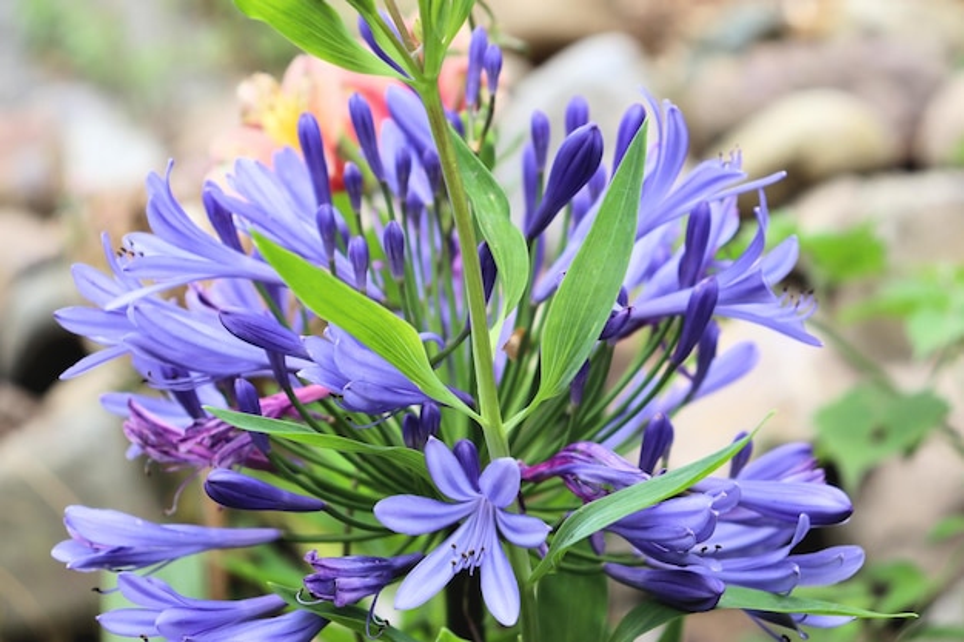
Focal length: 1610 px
The estimated depth of the green leaf located at 592,276 from the camera is 33.8 centimeters.
The z-distance from the camera to the agapanthus flower located at 140,541 is 37.5 centimeters.
The flower bud located at 256,494 lies at a distance from the green leaf located at 592,276 of about 9.0 centimeters.
The flower bud located at 256,494 appears at a camera distance of 35.9 centimeters.
